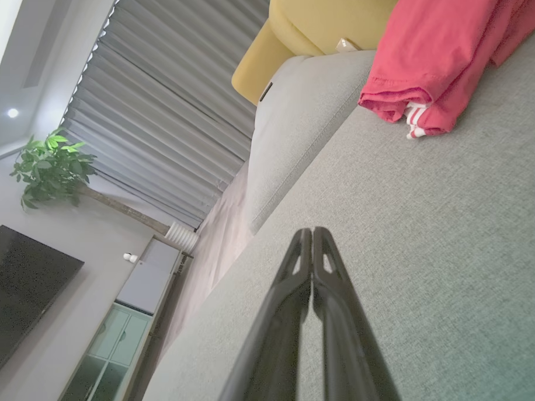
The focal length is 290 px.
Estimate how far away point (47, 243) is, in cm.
262.8
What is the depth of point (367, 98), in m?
0.271
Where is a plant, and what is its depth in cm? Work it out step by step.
Pixel: (51, 167)
Edges: (29, 208), (72, 142)
Size in pixels = sqrt((72 - 29)^2 + (208 - 142)^2) = 79 px
Real size: about 79.3 cm
Depth = focal length * real size / size in pixels = 290 * 79.3 / 79 = 291.1 cm
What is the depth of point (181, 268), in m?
3.428
